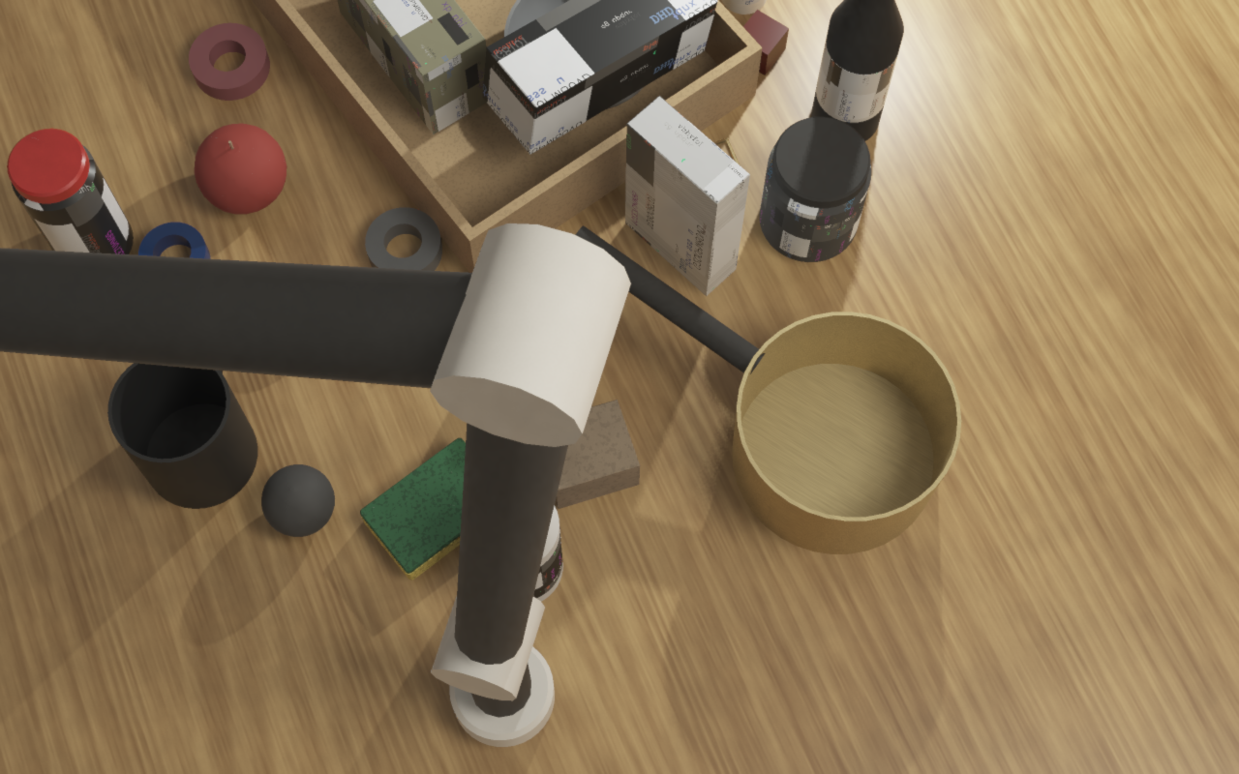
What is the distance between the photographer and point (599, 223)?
4.909 ft

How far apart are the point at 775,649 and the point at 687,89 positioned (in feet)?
1.527

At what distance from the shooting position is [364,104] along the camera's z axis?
4.767 feet

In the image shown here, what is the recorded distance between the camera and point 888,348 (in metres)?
1.393

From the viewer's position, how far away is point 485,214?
4.908ft

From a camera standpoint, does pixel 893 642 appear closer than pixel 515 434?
No

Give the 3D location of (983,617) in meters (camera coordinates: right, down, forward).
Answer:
(0.284, 0.180, 1.369)

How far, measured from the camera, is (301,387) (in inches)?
56.67

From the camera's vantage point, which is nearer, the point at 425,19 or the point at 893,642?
the point at 893,642

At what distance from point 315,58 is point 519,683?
2.006 feet

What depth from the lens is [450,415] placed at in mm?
1431

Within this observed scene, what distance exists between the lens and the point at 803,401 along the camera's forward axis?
1432mm

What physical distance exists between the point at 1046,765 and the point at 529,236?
2.745ft

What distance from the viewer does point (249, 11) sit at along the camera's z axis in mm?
1575

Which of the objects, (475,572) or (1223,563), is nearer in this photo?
(475,572)

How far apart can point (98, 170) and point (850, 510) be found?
0.652m

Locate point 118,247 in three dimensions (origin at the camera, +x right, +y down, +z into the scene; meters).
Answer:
(-0.414, -0.116, 1.454)

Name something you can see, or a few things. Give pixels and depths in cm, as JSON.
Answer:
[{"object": "jar", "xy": [67, 194], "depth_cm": 135.3}, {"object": "mug", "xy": [179, 427], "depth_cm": 142.2}]
